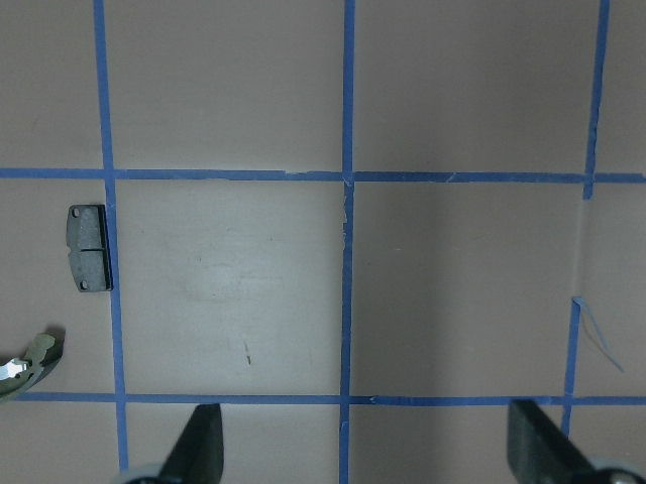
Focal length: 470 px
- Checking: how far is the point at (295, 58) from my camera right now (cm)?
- Depth: 45.5 centimetres.
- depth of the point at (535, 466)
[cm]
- Around 12.5 centimetres.
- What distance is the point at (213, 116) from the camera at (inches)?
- Maybe 18.2 inches.
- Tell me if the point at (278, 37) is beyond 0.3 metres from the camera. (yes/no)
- Yes.
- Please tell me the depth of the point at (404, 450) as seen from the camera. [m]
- 0.515 metres or so.
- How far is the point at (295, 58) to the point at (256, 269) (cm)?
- Straight line: 21.3 centimetres.
